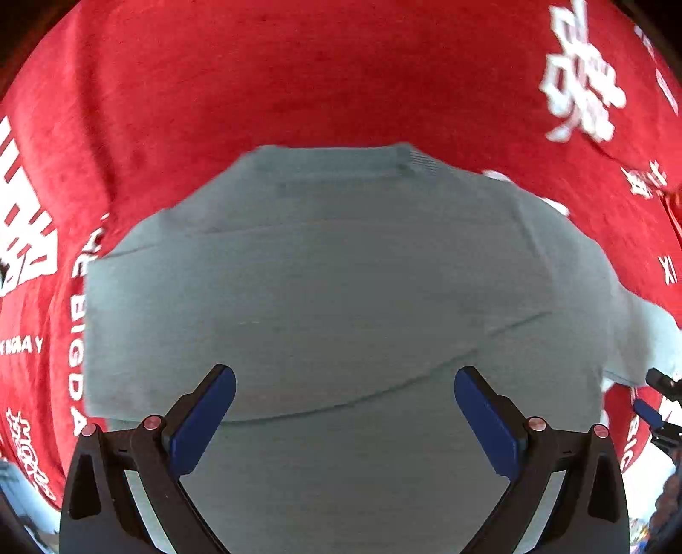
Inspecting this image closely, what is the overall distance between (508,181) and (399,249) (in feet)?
0.47

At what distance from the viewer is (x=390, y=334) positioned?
15.4 centimetres

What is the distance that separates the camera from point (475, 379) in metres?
0.09

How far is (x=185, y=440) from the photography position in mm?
60

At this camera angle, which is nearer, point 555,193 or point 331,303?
point 331,303

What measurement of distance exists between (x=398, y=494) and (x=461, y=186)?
231 mm

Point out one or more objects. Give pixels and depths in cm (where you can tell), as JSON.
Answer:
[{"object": "red blanket", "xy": [299, 77]}, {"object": "grey garment", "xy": [341, 298], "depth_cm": 16.1}]

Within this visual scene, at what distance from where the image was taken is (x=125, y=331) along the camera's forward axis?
5.69 inches

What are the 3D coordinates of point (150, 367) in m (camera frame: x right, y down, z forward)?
(-0.130, 0.057, 0.137)

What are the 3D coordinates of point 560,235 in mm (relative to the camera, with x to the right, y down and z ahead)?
(205, -46, 177)

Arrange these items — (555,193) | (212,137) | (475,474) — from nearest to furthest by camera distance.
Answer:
(475,474) → (212,137) → (555,193)

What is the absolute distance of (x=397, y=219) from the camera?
0.18m

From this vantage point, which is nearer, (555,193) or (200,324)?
(200,324)

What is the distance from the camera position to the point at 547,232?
177mm

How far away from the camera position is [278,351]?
0.15m

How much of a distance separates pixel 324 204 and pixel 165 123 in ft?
0.48

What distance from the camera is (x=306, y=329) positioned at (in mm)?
154

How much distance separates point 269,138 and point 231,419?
19.8 cm
